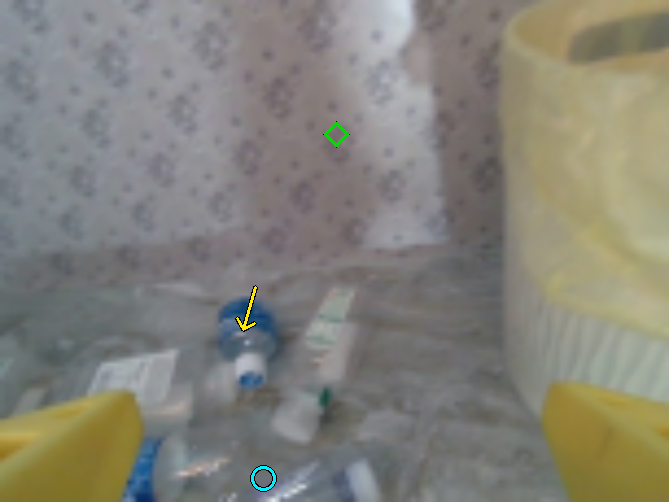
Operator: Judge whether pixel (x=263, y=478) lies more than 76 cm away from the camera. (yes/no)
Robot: no
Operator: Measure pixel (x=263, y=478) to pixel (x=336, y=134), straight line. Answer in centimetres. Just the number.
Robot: 36.7
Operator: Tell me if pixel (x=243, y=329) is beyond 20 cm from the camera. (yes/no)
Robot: yes
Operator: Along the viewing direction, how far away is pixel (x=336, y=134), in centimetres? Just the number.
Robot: 48.3
